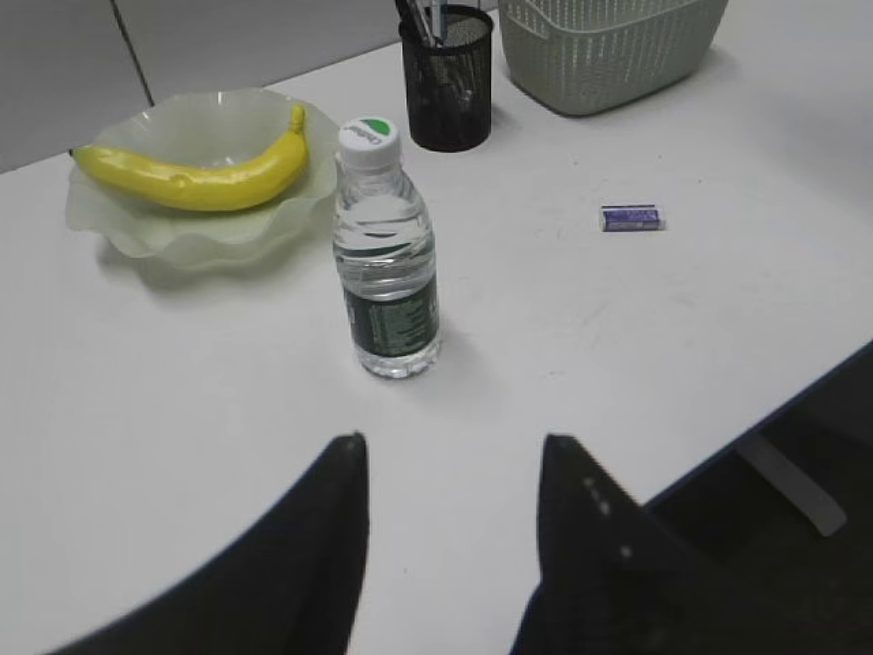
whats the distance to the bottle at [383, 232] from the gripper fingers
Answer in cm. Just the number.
24.6
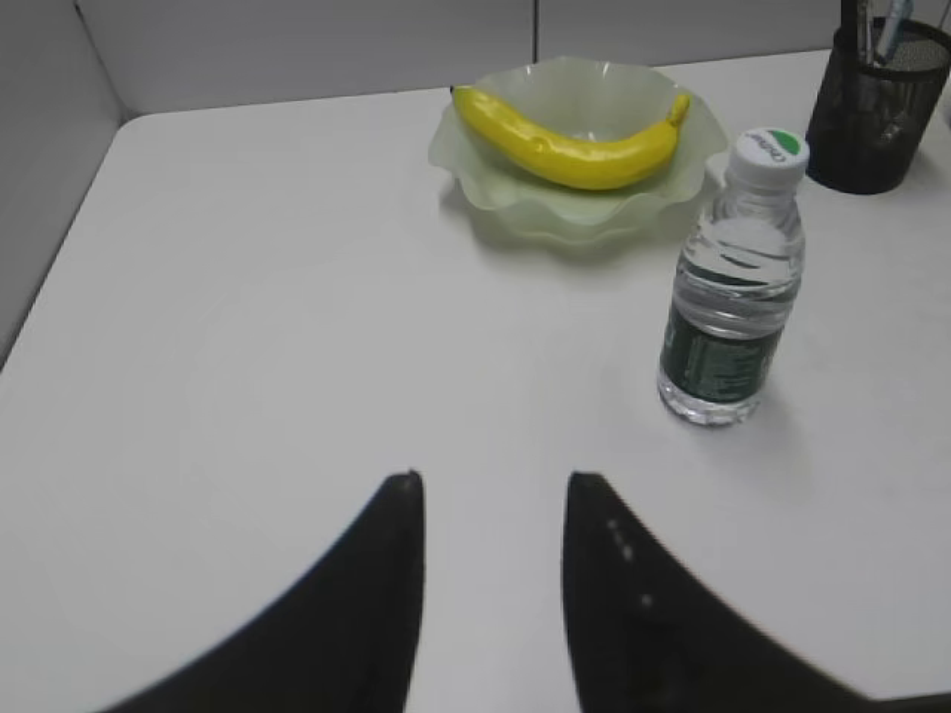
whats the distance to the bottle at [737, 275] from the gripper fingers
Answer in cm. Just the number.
25.7
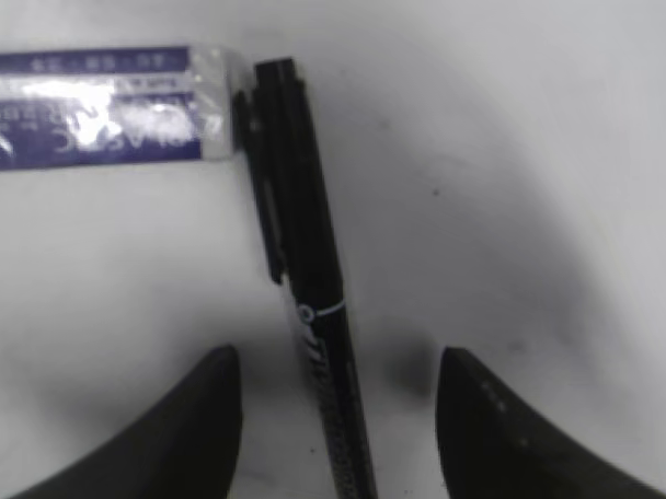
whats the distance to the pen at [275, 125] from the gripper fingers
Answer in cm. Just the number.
6.2
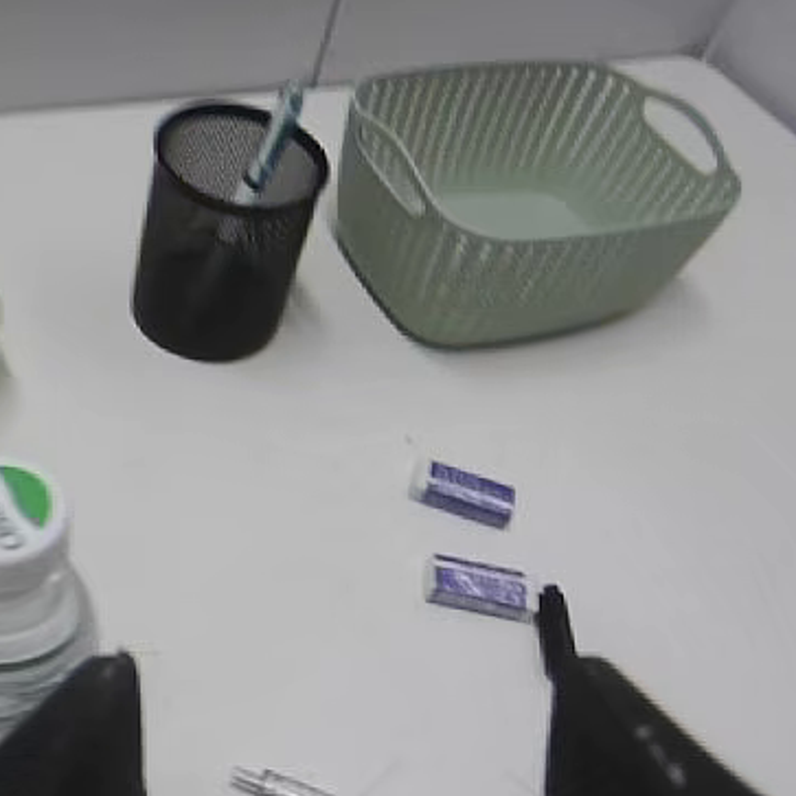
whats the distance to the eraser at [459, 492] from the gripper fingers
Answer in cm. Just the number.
38.2
